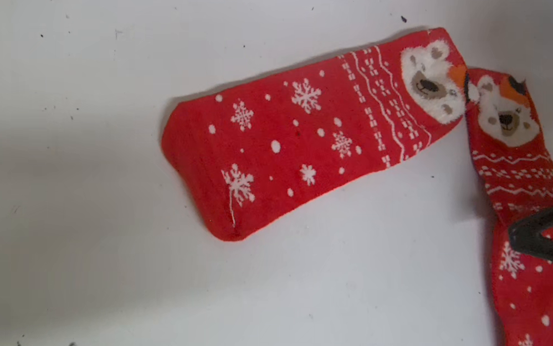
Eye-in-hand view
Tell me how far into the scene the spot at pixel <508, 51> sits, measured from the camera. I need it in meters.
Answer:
0.362 m
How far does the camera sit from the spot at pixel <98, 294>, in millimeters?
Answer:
172 mm
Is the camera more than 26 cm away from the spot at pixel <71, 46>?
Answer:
No
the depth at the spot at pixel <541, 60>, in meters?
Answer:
0.380 m
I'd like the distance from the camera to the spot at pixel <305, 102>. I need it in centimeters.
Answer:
24.4 cm
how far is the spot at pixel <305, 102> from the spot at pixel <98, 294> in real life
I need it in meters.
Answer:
0.160 m
